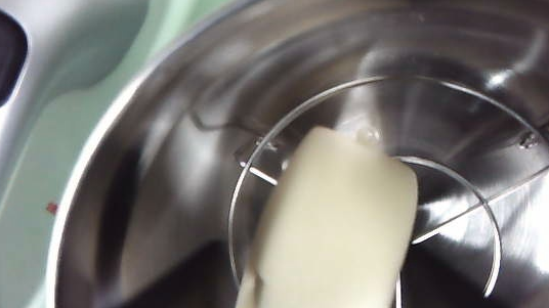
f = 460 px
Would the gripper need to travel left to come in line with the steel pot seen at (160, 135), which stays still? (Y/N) Y.
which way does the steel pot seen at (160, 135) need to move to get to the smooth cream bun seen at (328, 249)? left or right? right
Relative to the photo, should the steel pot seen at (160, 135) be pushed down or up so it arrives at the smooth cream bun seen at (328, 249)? down
